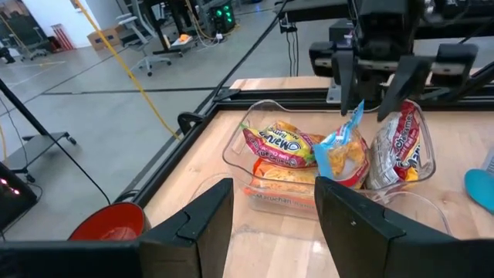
[request] Which is closer to your fingertips, the red bowl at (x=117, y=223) or the packet at (x=342, y=150)?
[reply] the packet
